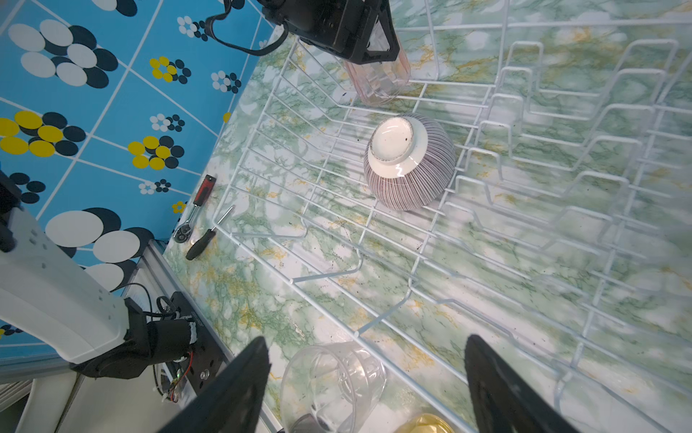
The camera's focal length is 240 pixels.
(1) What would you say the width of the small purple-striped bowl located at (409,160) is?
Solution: 10.0 centimeters
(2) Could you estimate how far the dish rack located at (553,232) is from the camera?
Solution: 24.1 centimeters
